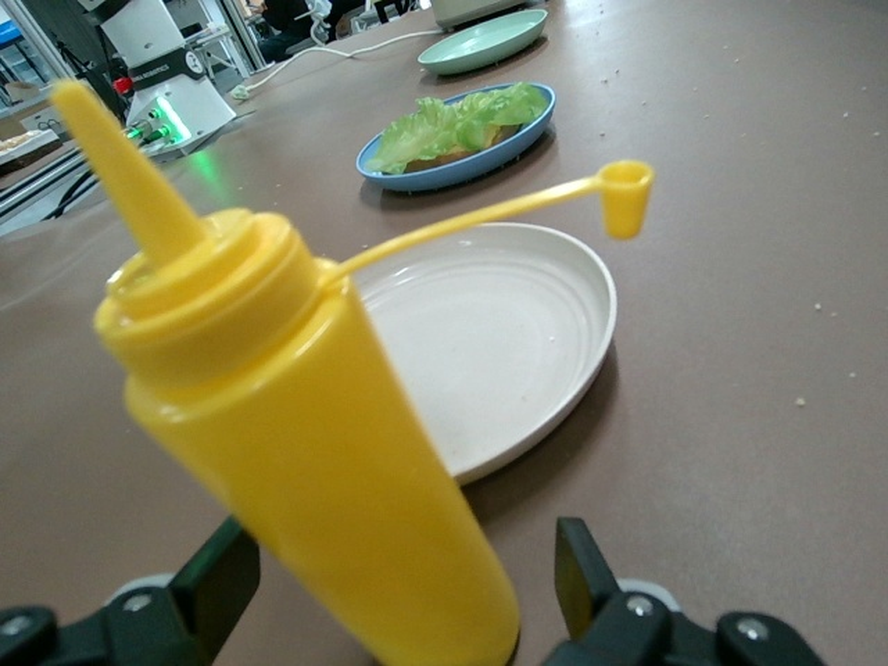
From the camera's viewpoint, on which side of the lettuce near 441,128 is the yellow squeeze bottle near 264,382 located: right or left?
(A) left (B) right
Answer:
A
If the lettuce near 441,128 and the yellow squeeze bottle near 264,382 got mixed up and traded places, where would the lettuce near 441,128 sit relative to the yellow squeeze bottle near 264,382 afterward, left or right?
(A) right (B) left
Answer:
B
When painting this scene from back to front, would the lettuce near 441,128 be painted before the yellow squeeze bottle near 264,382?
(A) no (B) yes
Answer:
B
